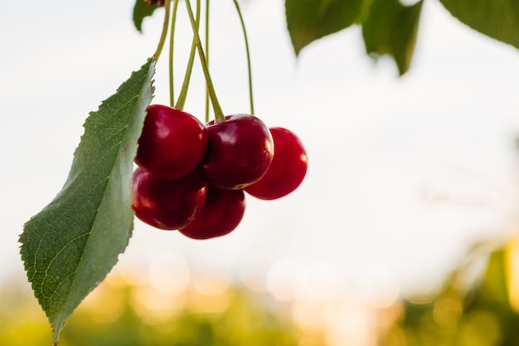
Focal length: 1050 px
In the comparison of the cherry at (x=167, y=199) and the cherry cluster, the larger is the cherry cluster.
